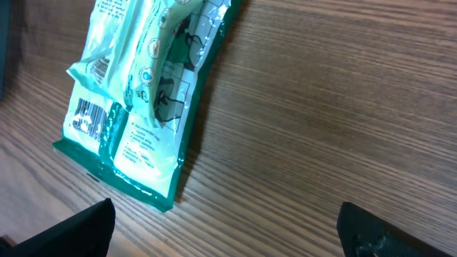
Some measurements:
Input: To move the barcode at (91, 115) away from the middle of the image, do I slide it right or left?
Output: left
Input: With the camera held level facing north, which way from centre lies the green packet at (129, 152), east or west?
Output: west
